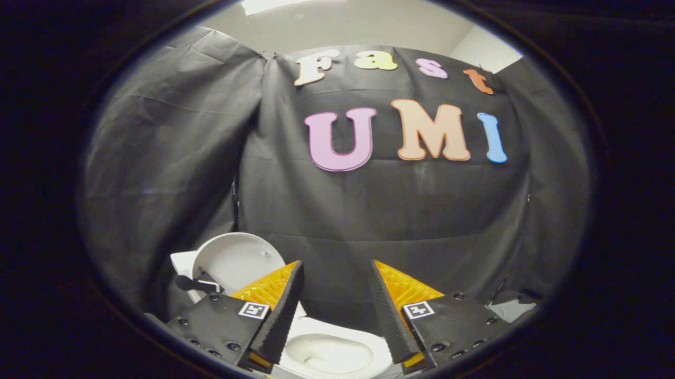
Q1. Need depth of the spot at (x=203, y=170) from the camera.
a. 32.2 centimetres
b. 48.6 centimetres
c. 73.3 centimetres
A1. b

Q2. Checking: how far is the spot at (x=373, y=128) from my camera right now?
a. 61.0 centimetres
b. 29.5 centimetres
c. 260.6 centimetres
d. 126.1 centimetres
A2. a

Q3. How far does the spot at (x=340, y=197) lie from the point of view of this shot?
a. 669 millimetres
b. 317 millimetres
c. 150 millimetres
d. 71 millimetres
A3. a

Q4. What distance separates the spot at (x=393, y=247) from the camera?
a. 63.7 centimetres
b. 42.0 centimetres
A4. a

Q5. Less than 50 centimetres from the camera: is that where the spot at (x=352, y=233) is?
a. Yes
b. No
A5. b

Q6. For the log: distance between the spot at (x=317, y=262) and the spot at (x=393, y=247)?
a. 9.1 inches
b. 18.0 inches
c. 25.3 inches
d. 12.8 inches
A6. d

